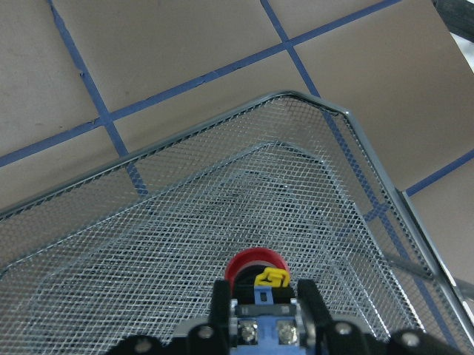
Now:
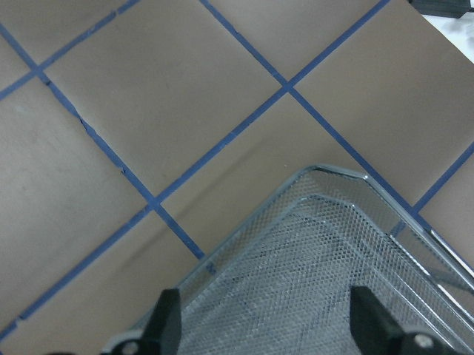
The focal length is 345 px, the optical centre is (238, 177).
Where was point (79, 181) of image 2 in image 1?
[29, 70]
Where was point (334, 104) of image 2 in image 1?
[330, 77]
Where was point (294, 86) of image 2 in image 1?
[294, 46]
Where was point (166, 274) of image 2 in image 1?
[96, 198]
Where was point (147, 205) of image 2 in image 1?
[97, 119]
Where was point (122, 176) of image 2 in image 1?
[80, 79]
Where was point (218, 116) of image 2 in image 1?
[204, 50]
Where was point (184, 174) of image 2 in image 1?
[150, 98]
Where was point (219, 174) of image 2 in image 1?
[188, 110]
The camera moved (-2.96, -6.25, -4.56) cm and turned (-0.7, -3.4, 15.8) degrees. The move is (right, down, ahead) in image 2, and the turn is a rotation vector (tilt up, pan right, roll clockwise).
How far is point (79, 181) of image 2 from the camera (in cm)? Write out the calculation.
In image 1: (29, 70)
Lens distortion: small
With the camera's turn undone = (29, 70) rotated by (0.7, 3.4, -15.8) degrees = (35, 126)
Shift in y = 126 - 181 = -55 px
Pixels from centre = 126 - 177 = -51 px
Depth = (focal length × move down - pixels from centre × move ahead) / shift = (345 × (-6.25) - (-51) × (-4.56)) / (-55) = (-2156.25 - 232.56) / (-55) = -2388.81 / (-55) = 43.4 cm
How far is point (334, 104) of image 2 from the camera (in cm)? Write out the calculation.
In image 1: (330, 77)
Lens distortion: small
With the camera's turn undone = (330, 77) rotated by (0.7, 3.4, -15.8) degrees = (320, 46)
Shift in y = 46 - 104 = -58 px
Pixels from centre = 46 - 177 = -131 px
Depth = (focal length × move down - pixels from centre × move ahead) / shift = (345 × (-6.25) - (-131) × (-4.56)) / (-58) = (-2156.25 - 597.36) / (-58) = -2753.61 / (-58) = 47.5 cm
